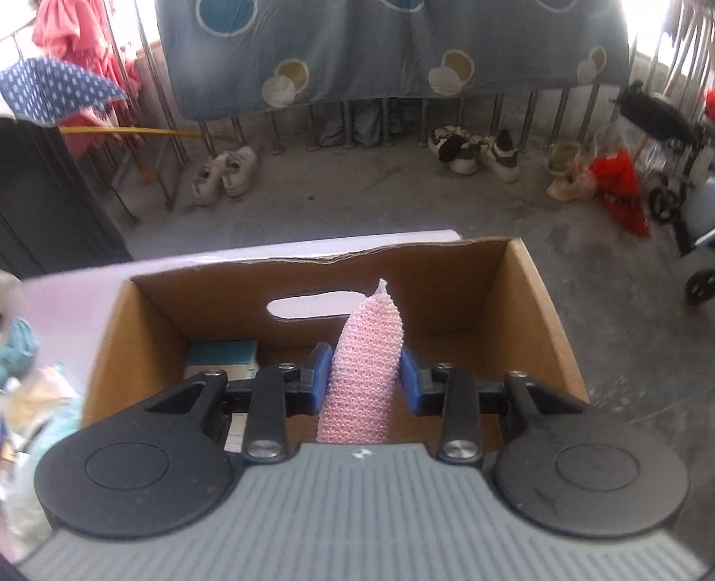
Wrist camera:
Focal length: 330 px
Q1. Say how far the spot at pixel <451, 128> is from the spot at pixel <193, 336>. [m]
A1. 1.094 m

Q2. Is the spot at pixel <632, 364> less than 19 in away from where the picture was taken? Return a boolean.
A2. False

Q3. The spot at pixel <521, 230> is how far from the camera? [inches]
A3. 36.0 in

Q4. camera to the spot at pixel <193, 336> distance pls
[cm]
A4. 26.4 cm

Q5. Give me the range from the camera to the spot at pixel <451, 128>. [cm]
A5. 107.8 cm

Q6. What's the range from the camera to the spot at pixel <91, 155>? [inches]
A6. 40.3 in

